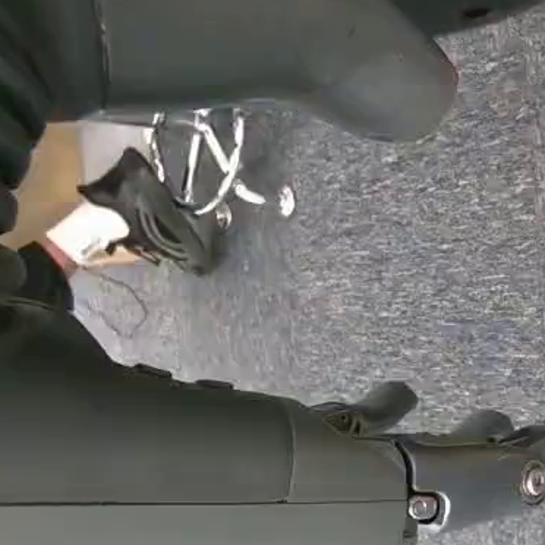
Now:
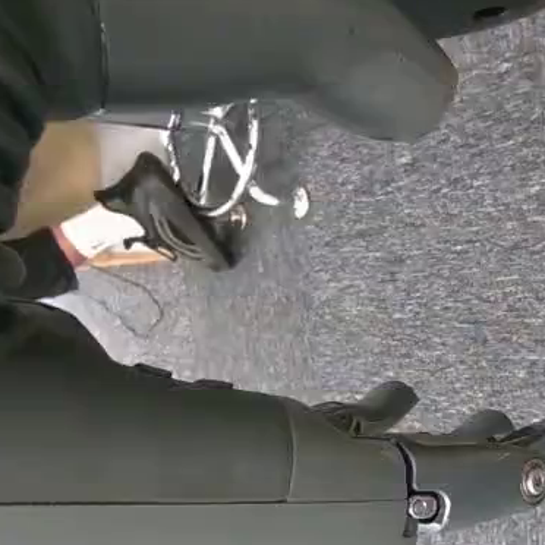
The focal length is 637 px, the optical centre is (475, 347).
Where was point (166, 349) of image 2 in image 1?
[150, 349]
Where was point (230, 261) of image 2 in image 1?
[215, 260]
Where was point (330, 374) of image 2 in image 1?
[316, 373]
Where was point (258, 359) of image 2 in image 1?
[244, 359]
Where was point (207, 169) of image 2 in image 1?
[192, 167]
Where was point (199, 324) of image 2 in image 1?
[184, 324]
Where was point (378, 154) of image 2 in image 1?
[364, 153]
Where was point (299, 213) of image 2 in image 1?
[285, 212]
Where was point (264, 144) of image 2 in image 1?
[249, 142]
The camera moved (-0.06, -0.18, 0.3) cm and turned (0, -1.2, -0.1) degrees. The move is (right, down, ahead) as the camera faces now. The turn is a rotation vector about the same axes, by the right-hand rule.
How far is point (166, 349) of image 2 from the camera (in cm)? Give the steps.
Match in image 1: (150, 349)
Lens distortion: small
Corrected for the turn = (150, 349) rotated by (0, 1.2, 0.1) degrees = (167, 348)
Parallax in x = 167 - 166 = 1 px, too small to triangulate
Estimated depth ≈ 139.5 cm
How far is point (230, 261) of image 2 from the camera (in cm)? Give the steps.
Match in image 1: (215, 260)
Lens distortion: small
Corrected for the turn = (215, 260) rotated by (0, 1.2, 0.1) degrees = (231, 260)
Parallax in x = 231 - 230 = 1 px, too small to triangulate
Estimated depth ≈ 113.5 cm
